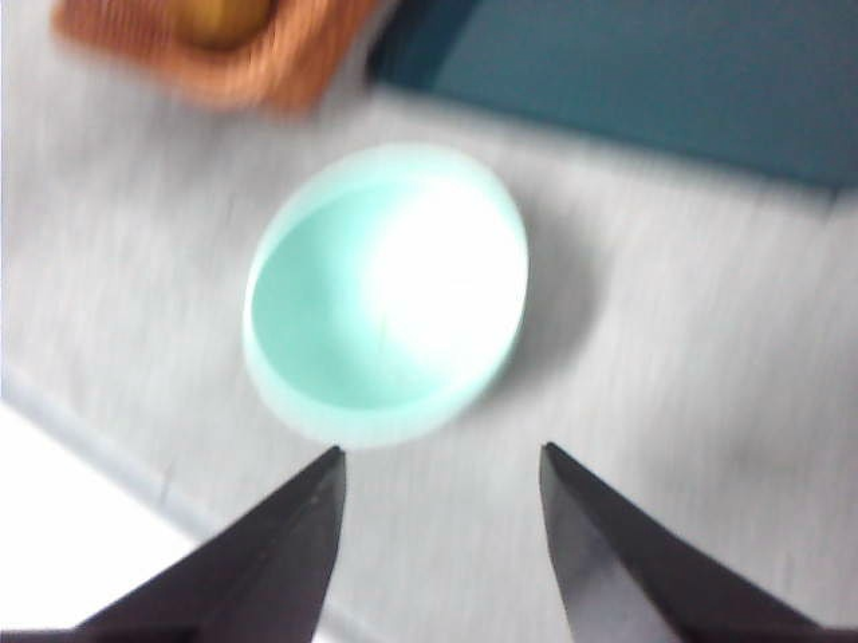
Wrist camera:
left/right shift for the teal-green bowl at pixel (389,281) - 0.026 metres left
jaw tip to the small orange-brown fruit distance - 0.333 metres
